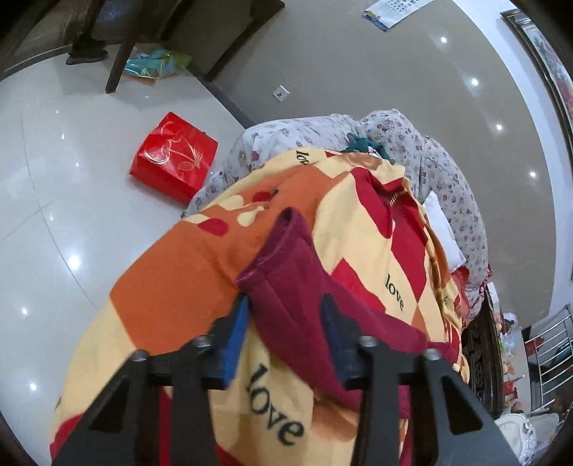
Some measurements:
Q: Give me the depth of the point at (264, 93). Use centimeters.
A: around 111.0 cm
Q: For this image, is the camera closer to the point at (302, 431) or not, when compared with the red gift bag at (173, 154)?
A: yes
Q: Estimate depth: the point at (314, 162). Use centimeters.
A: around 30.0 cm
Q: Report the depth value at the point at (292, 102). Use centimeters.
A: around 108.5 cm
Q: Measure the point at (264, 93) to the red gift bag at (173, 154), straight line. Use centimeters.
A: around 80.4 cm
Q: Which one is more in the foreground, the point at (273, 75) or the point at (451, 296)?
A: the point at (451, 296)
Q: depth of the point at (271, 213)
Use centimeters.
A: around 20.2 cm
